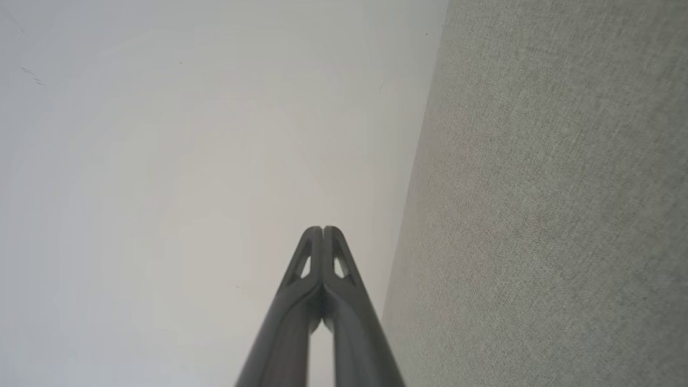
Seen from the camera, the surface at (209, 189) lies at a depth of 543 mm.
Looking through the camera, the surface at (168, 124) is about 483 mm away.
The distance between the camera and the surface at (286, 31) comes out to 454 mm.
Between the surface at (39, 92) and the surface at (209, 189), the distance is 282 mm.
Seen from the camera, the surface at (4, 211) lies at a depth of 489 mm.
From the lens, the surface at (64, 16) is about 381 mm away.
